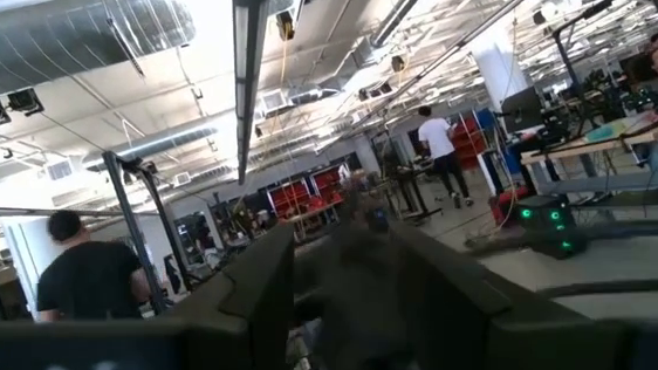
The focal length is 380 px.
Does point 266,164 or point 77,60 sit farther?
point 266,164

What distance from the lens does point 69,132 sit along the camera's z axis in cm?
394.6

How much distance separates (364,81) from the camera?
5.693 m

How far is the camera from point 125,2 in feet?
6.885

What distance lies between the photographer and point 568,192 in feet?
11.699

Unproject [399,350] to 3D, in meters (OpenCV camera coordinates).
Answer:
(0.042, 0.098, 0.228)

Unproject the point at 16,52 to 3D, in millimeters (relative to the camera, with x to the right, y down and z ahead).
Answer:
(-1784, -757, 2024)

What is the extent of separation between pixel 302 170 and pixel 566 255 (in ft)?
12.057

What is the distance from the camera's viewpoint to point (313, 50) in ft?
14.267

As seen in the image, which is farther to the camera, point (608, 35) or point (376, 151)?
point (376, 151)

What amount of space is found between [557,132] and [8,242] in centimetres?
602.8

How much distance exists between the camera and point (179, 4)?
2264mm

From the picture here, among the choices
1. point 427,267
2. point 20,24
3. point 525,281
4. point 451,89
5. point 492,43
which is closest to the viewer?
point 427,267

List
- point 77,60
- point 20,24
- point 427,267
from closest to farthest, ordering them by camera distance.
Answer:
point 427,267 < point 20,24 < point 77,60

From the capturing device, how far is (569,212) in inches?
131.41

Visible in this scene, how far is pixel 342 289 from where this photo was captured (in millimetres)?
236

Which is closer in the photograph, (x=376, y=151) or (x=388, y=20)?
(x=388, y=20)

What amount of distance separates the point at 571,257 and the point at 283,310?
3.789m

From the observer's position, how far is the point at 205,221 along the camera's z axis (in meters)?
5.237

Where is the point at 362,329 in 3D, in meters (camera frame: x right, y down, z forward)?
(0.020, 0.087, 0.232)

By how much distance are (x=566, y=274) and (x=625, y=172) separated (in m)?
1.123

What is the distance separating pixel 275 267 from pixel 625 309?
2.887 meters

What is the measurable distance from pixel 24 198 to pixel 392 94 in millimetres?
4915
